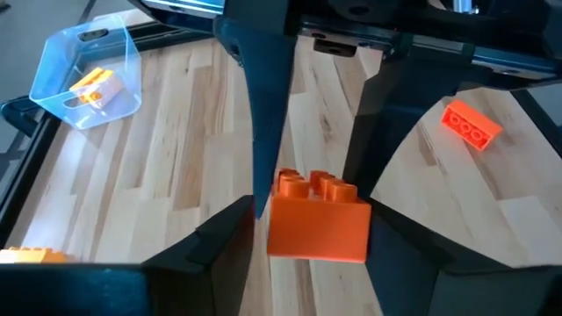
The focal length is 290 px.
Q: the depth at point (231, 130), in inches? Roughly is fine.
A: 17in
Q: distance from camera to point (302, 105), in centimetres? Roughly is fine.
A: 44cm
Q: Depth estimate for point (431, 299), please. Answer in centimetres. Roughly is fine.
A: 6cm
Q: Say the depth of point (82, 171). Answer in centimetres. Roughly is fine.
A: 44cm
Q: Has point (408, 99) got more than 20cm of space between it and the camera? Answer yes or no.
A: no
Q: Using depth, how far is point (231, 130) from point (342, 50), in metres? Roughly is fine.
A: 0.32m
